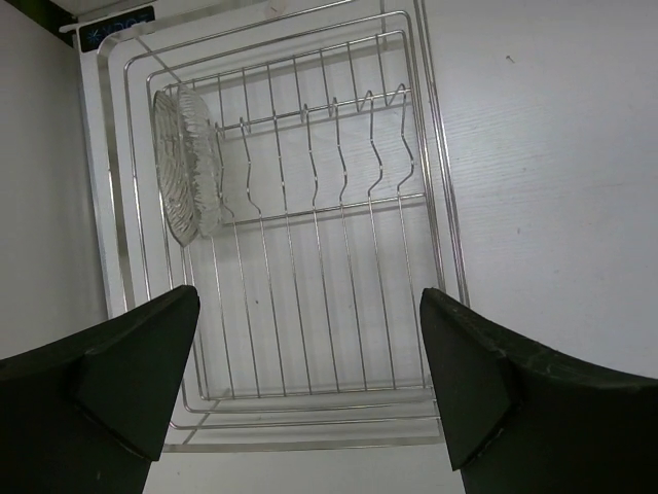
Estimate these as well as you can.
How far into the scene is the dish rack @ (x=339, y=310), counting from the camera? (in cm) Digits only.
44.7
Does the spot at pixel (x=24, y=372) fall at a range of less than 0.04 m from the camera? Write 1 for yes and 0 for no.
0
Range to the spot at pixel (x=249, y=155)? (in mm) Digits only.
468
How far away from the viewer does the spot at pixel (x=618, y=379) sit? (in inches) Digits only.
2.6
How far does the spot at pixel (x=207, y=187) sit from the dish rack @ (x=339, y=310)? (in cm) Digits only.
19.1
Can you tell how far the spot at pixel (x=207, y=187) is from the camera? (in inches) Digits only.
15.4
